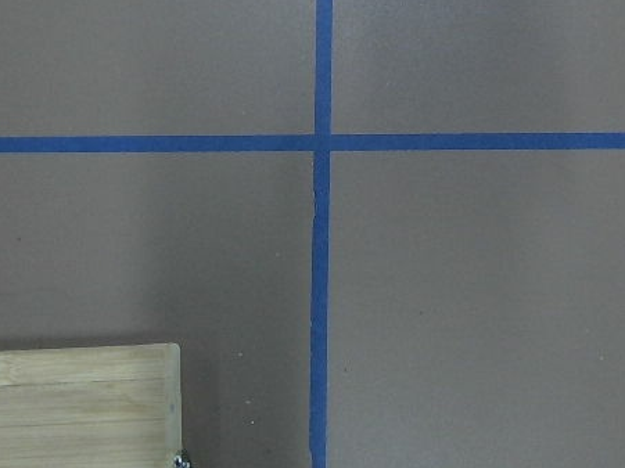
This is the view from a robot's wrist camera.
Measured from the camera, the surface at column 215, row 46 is 40.5 cm away.
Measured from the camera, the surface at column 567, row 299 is 37.3 cm away.
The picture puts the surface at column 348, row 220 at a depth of 39.0 cm.
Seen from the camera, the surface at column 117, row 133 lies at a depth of 40.9 cm.
